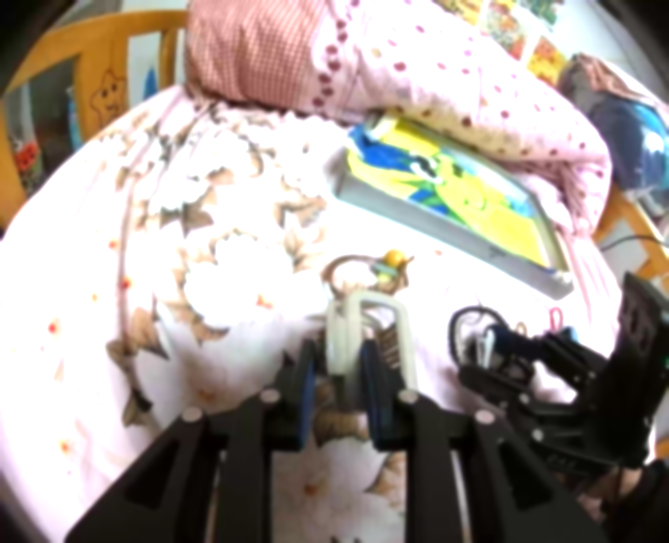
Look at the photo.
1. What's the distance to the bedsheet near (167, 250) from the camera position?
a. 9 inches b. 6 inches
b
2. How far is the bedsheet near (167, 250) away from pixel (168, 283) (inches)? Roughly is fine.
1 inch
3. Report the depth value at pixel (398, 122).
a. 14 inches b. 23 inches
a
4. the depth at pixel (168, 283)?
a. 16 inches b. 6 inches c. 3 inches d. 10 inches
b
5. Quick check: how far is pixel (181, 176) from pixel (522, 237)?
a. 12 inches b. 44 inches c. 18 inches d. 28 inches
c
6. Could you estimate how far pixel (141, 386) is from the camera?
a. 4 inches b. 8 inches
a
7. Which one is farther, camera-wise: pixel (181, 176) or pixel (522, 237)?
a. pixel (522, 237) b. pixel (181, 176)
a
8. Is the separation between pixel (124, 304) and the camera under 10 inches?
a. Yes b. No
a
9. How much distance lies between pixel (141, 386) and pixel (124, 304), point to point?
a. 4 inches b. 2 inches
b
